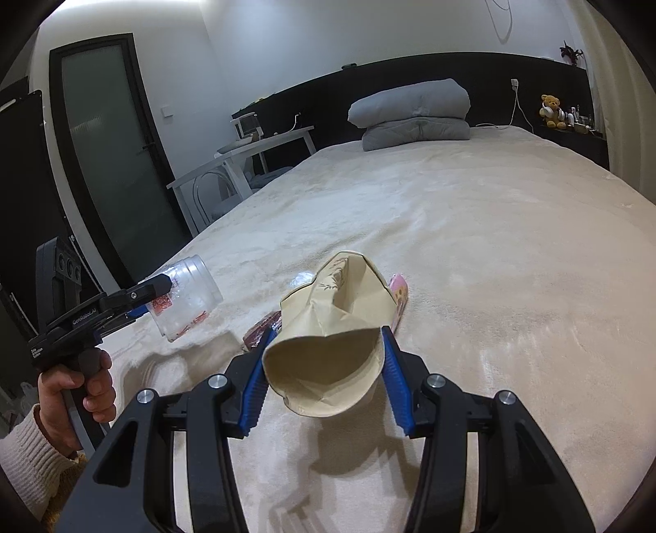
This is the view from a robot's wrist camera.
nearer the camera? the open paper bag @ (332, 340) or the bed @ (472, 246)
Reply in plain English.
Comparing the open paper bag @ (332, 340) and the bed @ (472, 246), the smaller distance from the camera belongs to the open paper bag.
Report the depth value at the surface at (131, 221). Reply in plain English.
From where the picture was taken, the surface at (131, 221) is about 114.8 cm away.
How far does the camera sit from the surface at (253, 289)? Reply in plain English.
The surface at (253, 289) sits 36.4 cm from the camera.
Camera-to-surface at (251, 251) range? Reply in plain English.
The distance between the camera and the surface at (251, 251) comes out to 48.8 cm.
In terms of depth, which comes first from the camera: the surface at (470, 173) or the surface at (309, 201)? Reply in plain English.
From the camera's viewpoint, the closer of the surface at (470, 173) and the surface at (309, 201) is the surface at (470, 173).
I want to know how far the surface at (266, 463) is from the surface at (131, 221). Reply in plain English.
In the real scene, the surface at (266, 463) and the surface at (131, 221) are separated by 154.5 cm, point to point.
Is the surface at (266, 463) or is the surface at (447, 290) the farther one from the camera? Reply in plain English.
Of the surface at (266, 463) and the surface at (447, 290), the one sitting further away is the surface at (447, 290).
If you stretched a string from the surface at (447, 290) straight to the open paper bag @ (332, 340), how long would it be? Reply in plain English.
Taking depth into account, the surface at (447, 290) and the open paper bag @ (332, 340) are 19.6 cm apart.
